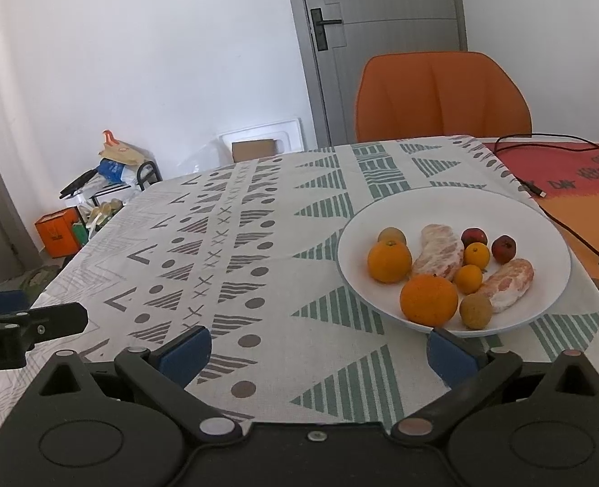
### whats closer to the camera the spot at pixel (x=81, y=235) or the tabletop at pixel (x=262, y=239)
The tabletop at pixel (x=262, y=239), by the look of it.

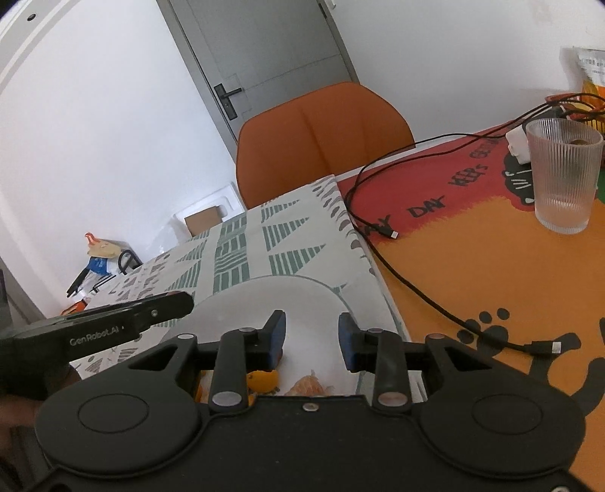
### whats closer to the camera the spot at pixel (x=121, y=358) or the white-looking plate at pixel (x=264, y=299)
The white-looking plate at pixel (x=264, y=299), by the look of it.

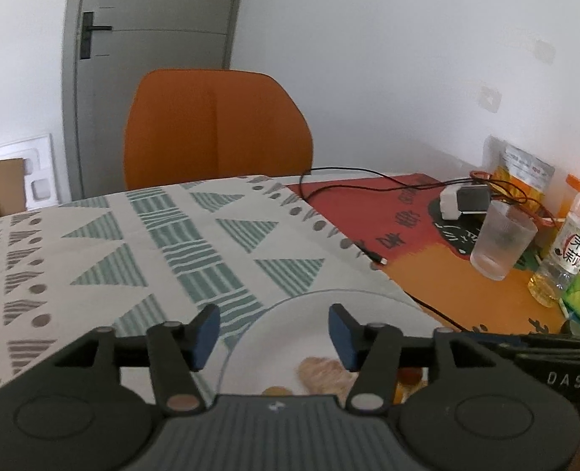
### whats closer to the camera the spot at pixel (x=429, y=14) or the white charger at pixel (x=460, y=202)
The white charger at pixel (x=460, y=202), by the look of it.

